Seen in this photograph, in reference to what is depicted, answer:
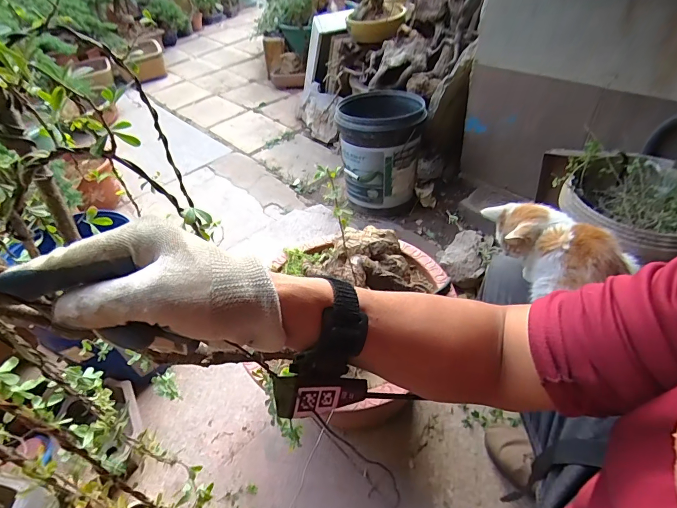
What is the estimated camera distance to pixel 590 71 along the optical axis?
96.2 centimetres

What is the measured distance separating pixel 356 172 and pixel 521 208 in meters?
0.820

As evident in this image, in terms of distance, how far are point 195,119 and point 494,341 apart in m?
2.544

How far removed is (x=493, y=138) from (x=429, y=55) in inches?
18.23

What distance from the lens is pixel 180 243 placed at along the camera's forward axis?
0.233 metres

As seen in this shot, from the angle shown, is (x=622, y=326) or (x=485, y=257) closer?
(x=622, y=326)

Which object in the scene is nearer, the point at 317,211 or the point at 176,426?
the point at 176,426

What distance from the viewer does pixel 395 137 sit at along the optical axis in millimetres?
1241

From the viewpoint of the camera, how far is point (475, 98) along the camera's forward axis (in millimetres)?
1268

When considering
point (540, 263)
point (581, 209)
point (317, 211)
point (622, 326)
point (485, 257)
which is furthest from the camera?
point (317, 211)

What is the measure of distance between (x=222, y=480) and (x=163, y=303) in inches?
29.85

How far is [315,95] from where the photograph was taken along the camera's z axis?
198.6 centimetres

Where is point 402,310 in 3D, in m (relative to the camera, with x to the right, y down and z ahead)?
(0.051, 0.045, 0.306)

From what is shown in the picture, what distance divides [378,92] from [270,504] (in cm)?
131.7

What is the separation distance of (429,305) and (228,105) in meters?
2.514

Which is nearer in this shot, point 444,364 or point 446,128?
point 444,364

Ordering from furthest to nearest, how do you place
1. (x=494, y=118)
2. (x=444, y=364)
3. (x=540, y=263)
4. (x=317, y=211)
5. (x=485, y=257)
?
(x=317, y=211) → (x=494, y=118) → (x=485, y=257) → (x=540, y=263) → (x=444, y=364)

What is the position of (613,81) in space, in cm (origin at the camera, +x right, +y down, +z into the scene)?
(69.7, -43.7, 97.7)

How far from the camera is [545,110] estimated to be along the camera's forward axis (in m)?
1.116

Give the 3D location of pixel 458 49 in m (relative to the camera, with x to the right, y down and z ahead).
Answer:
(0.429, -0.729, 1.375)

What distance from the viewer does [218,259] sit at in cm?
24.1

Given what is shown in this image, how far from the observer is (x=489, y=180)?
1.389 metres

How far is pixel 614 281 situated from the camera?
287 mm
